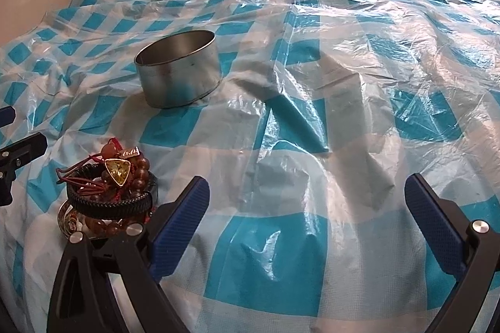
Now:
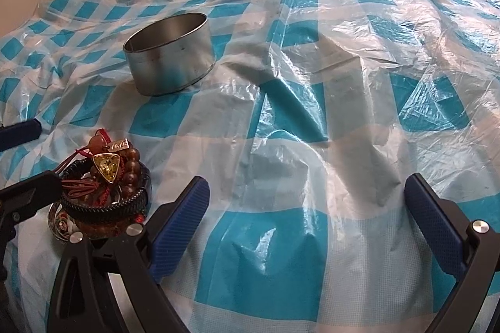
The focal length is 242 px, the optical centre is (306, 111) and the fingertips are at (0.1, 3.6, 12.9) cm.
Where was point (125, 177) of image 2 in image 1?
[134, 183]
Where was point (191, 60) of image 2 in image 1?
[200, 76]
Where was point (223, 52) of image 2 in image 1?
[230, 69]
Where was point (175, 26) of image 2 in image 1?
[184, 43]
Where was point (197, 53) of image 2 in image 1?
[205, 70]
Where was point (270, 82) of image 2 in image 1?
[274, 98]
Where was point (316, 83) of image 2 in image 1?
[318, 99]
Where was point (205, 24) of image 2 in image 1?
[213, 42]
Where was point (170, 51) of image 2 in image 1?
[180, 67]
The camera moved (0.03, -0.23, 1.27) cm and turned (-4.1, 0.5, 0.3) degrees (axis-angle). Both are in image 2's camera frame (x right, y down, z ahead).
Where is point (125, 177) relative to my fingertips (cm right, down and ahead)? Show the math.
Match in image 1: (134, 183)
Lens distortion: too large to triangulate
Estimated depth ≈ 12.1 cm
Right of the camera ≈ -11.9 cm
Down from the camera ≈ 4.3 cm
Offset = (right, down, depth) - fingertips = (-11.9, 4.3, 12.1) - (0.1, 3.6, 12.9) = (-12.0, 0.7, -0.8) cm
Between the fingers? no
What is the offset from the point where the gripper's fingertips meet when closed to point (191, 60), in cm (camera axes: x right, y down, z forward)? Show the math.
Match in image 1: (200, 76)
Lens distortion: too large to triangulate
Estimated depth ≈ 20.1 cm
Right of the camera ≈ -10.6 cm
Down from the camera ≈ -4.8 cm
Offset = (right, down, depth) - fingertips = (-10.6, -4.8, 20.1) - (0.1, 3.6, 12.9) = (-10.7, -8.4, 7.2) cm
Between the fingers? no
